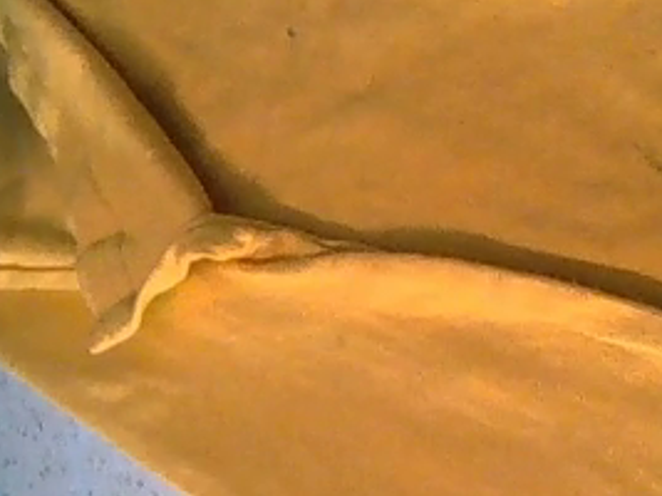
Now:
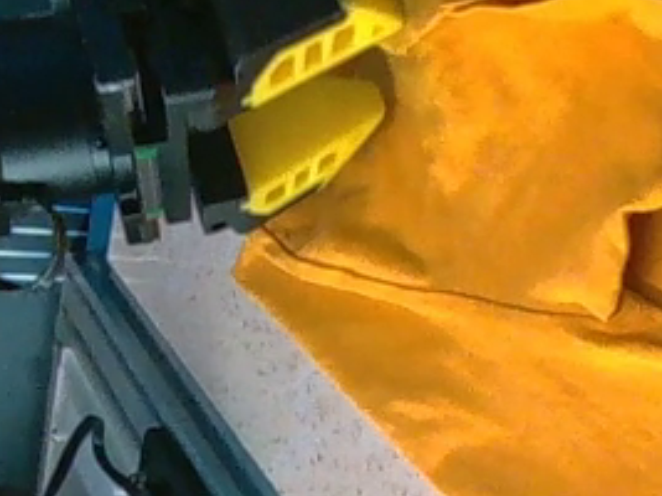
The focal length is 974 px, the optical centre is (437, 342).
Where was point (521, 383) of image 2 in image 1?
[195, 334]
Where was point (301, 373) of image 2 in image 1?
[11, 387]
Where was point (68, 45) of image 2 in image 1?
moved
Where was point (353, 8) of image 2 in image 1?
moved
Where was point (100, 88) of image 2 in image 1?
moved
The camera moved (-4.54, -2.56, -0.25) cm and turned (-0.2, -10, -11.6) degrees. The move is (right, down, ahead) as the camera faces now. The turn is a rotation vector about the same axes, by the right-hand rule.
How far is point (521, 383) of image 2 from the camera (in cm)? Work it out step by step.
Same point in image 1: (195, 334)
Lens distortion: small
Corrected for the turn = (195, 334) rotated by (0.2, 10, 11.6) degrees = (375, 301)
Disparity in x = 375 − 521 = -146 px
Pixels from centre = 375 − 437 = -62 px
Depth = (focal length × move right − pixels from centre × move ahead) / disparity = (974 × (-4.54) − (-62) × (-0.25)) / (-146) = (-4421.96 − 15.5) / (-146) = -4437.46 / (-146) = 30.4 cm
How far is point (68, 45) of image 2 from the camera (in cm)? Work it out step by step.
Same point in image 1: it moved, so can't triangulate
Estimated depth ≈ 27.5 cm
